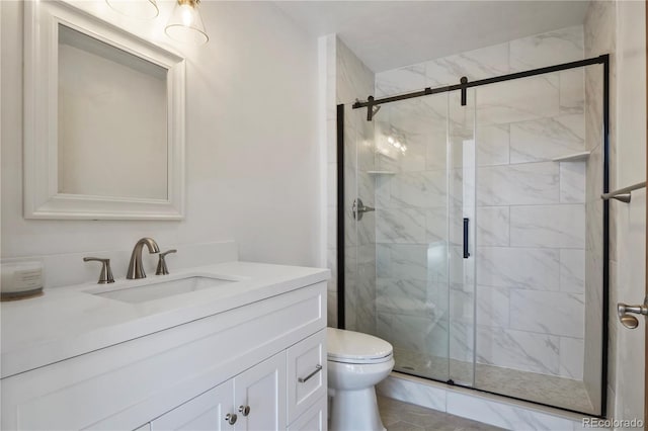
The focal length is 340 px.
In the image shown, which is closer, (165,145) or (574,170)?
(165,145)

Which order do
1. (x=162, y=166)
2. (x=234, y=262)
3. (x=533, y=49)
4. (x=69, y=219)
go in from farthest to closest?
(x=533, y=49), (x=234, y=262), (x=162, y=166), (x=69, y=219)

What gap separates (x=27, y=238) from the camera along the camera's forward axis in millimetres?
1002

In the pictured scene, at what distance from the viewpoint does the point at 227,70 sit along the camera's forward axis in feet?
5.59

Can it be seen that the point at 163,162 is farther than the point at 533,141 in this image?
No

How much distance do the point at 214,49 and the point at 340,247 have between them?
1498 mm

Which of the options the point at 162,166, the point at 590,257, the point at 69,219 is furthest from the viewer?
the point at 590,257

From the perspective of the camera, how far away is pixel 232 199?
172 centimetres

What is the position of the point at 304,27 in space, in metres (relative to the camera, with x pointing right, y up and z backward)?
(-0.14, 1.30, -2.33)

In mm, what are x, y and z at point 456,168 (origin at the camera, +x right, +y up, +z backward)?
(892, 318, -2279)

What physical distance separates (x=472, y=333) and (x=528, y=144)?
1.45 meters

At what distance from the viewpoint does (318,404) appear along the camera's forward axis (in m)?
1.31

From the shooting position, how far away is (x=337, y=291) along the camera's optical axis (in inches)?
97.2

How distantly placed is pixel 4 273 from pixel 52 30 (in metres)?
0.75

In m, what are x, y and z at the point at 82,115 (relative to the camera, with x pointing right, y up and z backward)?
(-0.81, 0.34, -1.14)

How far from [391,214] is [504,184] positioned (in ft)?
3.00

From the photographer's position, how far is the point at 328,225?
8.15 feet

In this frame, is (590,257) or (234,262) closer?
(234,262)

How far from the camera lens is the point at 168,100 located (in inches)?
55.5

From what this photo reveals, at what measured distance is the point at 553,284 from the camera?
7.92ft

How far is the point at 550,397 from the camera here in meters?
2.04

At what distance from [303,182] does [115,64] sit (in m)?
1.28

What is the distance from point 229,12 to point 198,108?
58 centimetres
